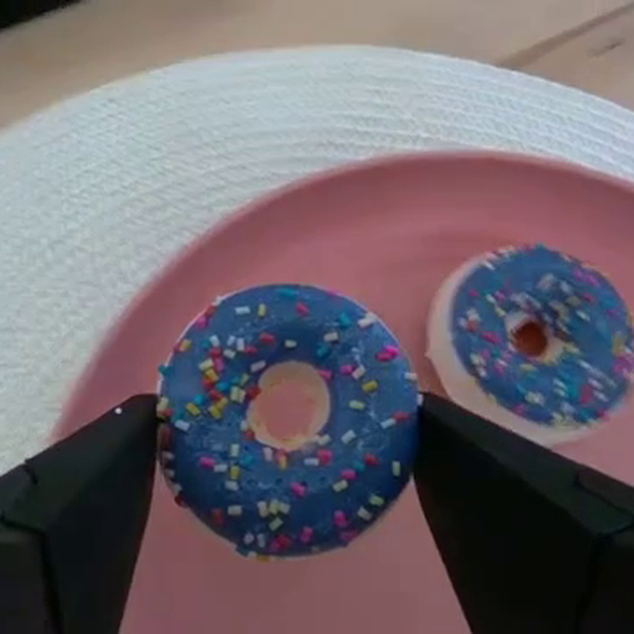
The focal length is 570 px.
Distance of the purple donut from the lens?
The camera is separated from the purple donut by 3.9 in.
How wide does the purple donut measure?
The breadth of the purple donut is about 1.7 in.
